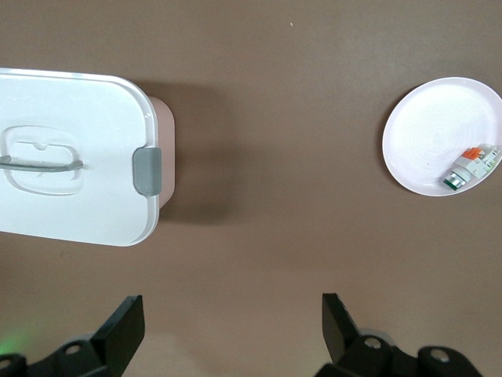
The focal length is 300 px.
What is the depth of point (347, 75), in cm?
48.2
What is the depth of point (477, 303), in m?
0.55
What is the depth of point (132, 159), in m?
0.40
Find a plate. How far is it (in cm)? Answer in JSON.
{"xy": [450, 115], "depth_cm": 47.4}
